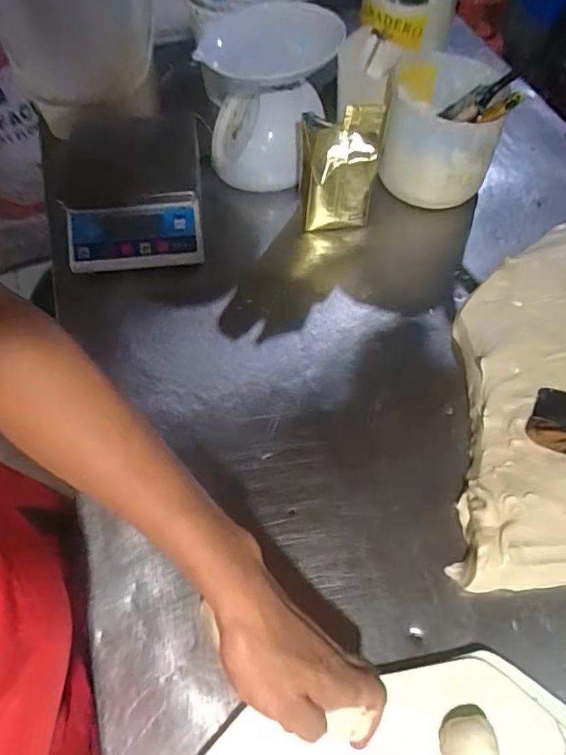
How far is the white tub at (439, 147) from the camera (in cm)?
76.4
